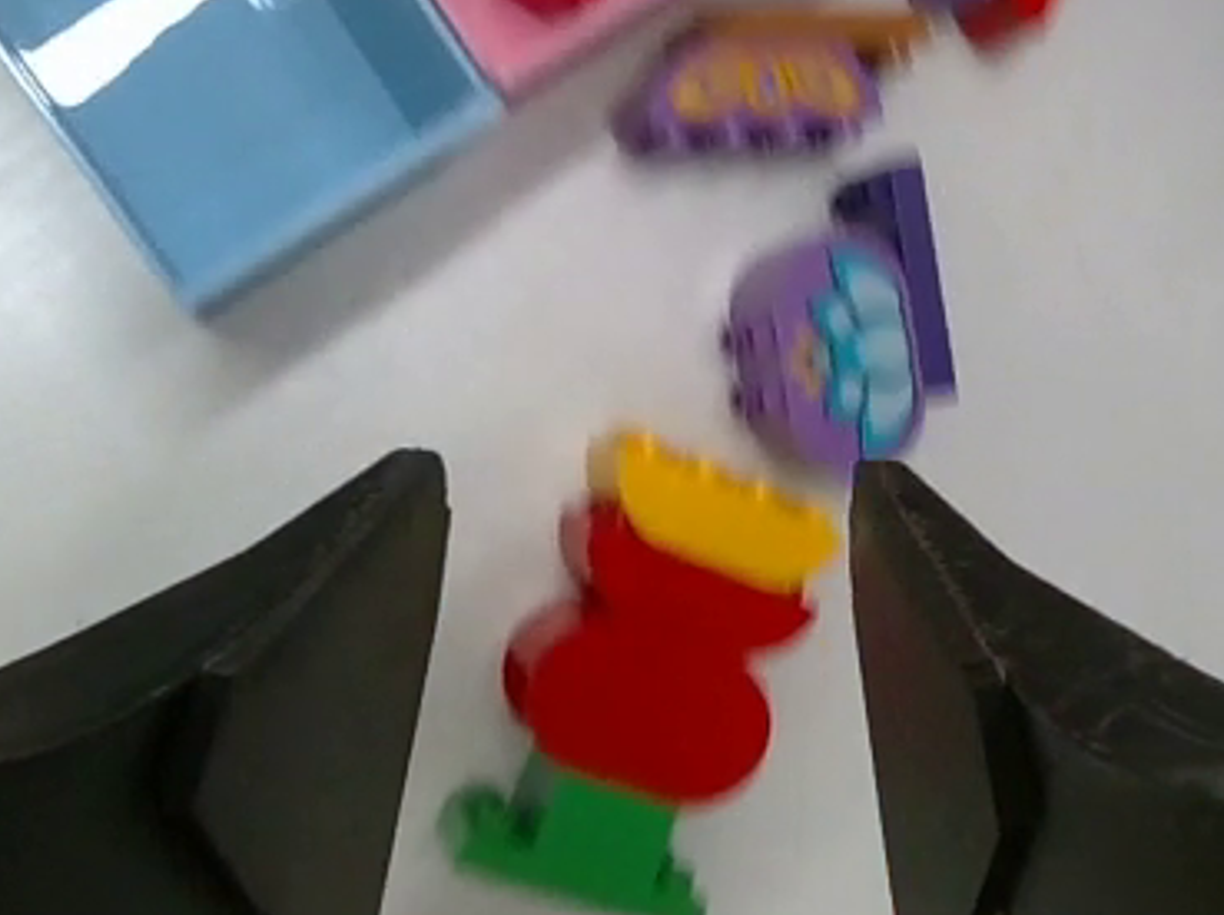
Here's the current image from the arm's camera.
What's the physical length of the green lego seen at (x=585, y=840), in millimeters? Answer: Somewhere around 59 millimeters.
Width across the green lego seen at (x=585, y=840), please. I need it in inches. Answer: 1.0 inches, roughly.
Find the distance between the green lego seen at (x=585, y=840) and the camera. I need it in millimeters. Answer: I'd say 306 millimeters.
